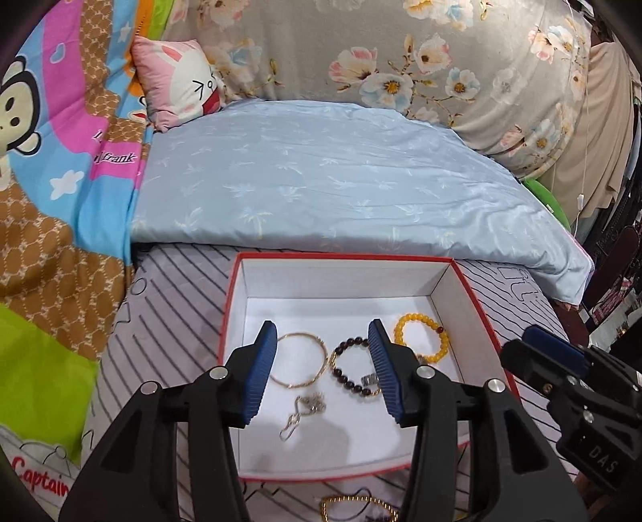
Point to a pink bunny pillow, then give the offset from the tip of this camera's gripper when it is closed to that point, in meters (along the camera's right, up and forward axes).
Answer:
[180,80], offset (-0.422, 0.576, 0.373)

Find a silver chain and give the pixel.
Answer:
(303, 414)

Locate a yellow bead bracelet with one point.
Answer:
(421, 339)

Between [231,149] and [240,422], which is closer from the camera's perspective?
[240,422]

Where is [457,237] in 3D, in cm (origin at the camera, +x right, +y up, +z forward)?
(20.6, 3.5, 33.3)

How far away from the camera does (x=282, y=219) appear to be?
30.6 centimetres

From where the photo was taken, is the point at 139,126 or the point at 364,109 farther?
the point at 364,109

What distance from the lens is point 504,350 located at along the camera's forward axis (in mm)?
103

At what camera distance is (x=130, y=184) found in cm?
28.8

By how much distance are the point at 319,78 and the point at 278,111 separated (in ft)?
0.817

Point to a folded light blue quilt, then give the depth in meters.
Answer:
(340, 181), 0.404 meters

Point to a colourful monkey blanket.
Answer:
[60,181]

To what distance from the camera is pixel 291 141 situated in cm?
52.3

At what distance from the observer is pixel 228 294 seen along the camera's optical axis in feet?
0.599

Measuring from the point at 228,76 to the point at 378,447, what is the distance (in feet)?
3.675

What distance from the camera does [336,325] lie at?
24.6cm

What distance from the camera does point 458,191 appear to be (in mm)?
480

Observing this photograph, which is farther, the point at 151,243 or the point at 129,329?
the point at 151,243

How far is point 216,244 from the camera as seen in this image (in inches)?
12.01

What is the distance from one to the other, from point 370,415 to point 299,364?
80 mm

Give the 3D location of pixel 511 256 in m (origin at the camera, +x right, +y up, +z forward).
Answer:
(0.348, 0.008, 0.353)

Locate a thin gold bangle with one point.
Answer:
(299,359)

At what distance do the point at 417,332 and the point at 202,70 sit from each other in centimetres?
94.3
